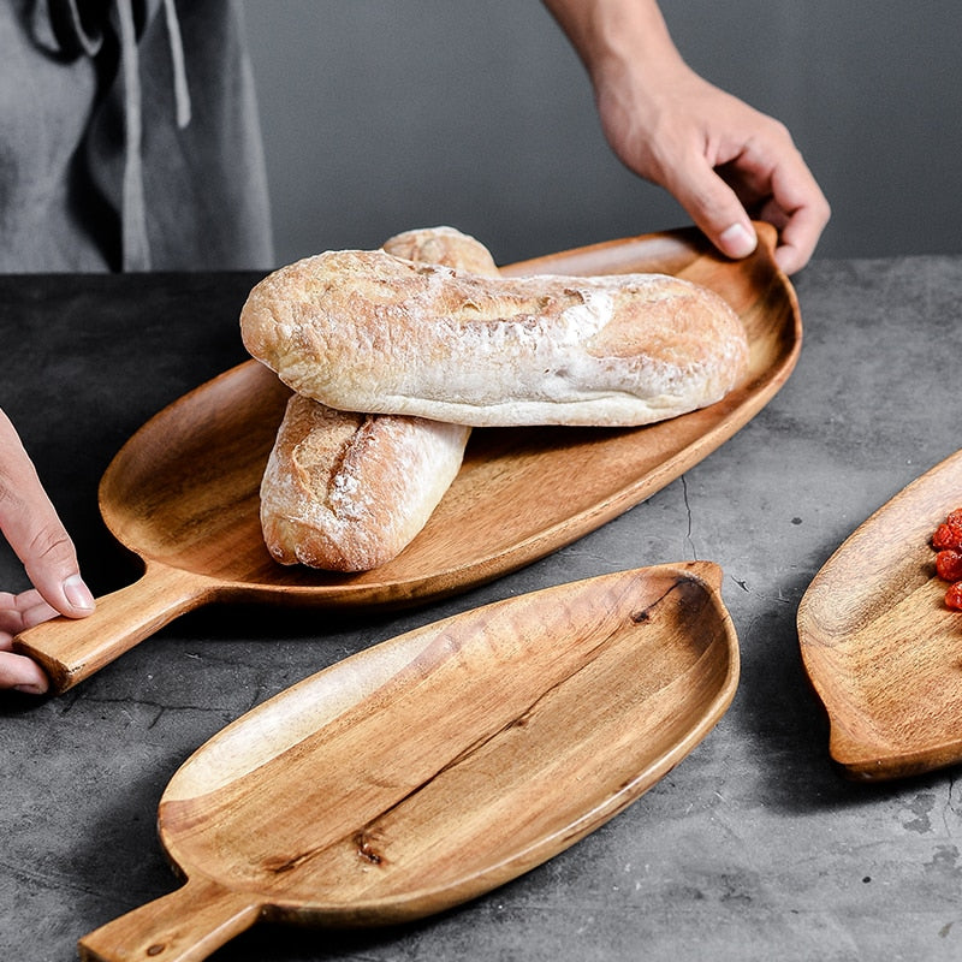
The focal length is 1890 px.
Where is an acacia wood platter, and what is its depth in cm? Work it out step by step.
Location: (477, 512)
Opposite edges: (15, 645), (796, 338)
Span in pixels = sqrt((796 - 15)^2 + (645 - 338)^2) = 839 px
Real span: about 43.3 cm
Distance from the camera = focal length * real span / span in pixels = 1890 * 43.3 / 839 = 97.5 cm
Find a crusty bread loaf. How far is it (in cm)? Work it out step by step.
Location: (493, 340)
Opposite edges: (241, 322), (746, 358)
Span in pixels = sqrt((746 - 241)^2 + (358 - 322)^2) = 506 px
Real span: about 25.8 cm
Distance from the camera = focal length * real span / span in pixels = 1890 * 25.8 / 506 = 96.4 cm
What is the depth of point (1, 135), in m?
1.263
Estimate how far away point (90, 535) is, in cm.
98.6
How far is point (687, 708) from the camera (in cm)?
81.2
